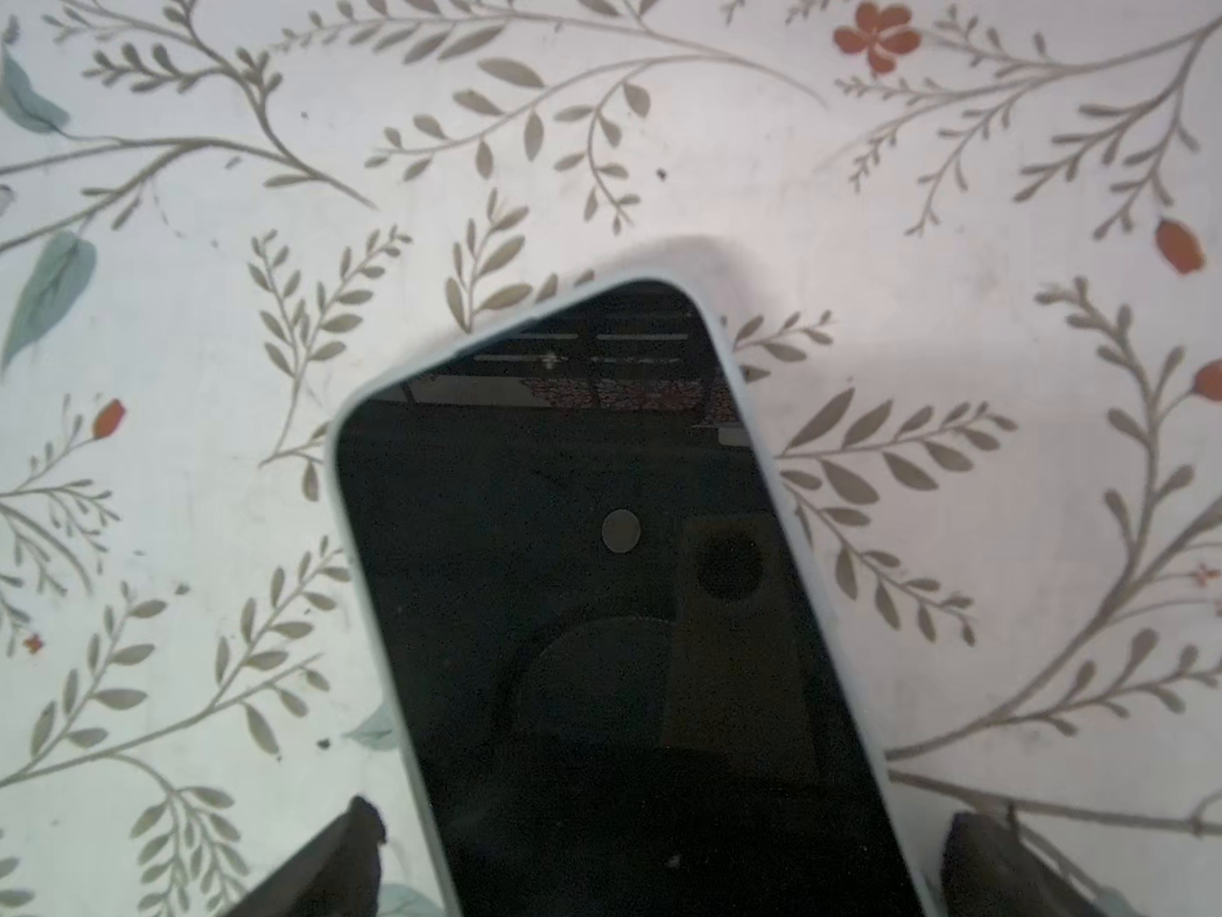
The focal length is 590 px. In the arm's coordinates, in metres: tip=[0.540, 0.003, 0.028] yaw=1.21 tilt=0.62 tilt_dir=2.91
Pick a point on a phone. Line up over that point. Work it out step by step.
Phone: pixel (686, 898)
Going straight down, the gripper lands at: (672, 839)
Error right in the image ≈ 0.002 m
Error up in the image ≈ -0.009 m
Image right, in the arm's axes = (cos(yaw), sin(yaw)) = (cos(1.21), sin(1.21)) = (0.353, 0.936)
Image up, in the arm's axes = (-sin(yaw), cos(yaw)) = (-0.936, 0.353)
Move = error right × image right + error up × image up = 0.002 × (0.353, 0.936) + (-0.009) × (-0.936, 0.353) = (0.009, -0.001) m
New position = tip + move = (0.540, 0.003) + (0.009, -0.001) = (0.549, 0.002) m
Distance to move = √(0.009² + (-0.001)²) = 0.009 m
Already lined up (within 0.02 m)? 0.009 < 0.02, so yes
